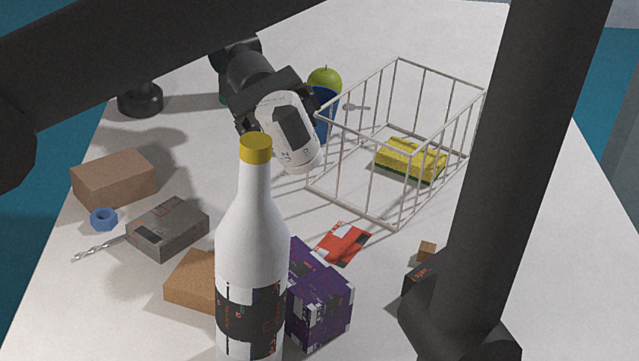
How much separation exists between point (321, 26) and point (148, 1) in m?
1.21

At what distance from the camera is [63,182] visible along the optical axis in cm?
244.5

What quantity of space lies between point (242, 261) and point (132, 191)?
0.39m

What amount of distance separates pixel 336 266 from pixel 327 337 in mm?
137

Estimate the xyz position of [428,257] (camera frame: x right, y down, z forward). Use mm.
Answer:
(148, 105, 981)

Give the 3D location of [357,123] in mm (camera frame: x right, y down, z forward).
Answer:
(67, -100, 1268)

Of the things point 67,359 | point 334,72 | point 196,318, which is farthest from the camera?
point 334,72

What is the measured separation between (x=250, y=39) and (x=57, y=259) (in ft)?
1.43

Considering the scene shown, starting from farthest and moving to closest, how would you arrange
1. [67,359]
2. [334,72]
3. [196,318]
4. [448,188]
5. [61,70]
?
[334,72] > [448,188] > [196,318] > [67,359] > [61,70]

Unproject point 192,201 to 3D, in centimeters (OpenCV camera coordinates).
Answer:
(-18.5, 3.1, 105.7)

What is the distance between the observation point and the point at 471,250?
1.807 ft

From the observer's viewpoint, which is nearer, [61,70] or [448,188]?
[61,70]

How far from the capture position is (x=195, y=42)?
40.9 centimetres

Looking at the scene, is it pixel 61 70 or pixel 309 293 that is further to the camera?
pixel 309 293

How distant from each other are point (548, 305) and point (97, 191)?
622 mm

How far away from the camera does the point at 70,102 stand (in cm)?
42.1

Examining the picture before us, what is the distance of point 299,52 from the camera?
1.47 meters

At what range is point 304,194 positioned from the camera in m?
1.09

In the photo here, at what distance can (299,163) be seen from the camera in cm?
92.9

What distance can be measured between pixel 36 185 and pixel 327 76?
150.9 centimetres

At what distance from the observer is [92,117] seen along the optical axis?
2.78 meters

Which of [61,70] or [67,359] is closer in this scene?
[61,70]

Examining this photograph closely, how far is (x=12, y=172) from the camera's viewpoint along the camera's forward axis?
17.04 inches
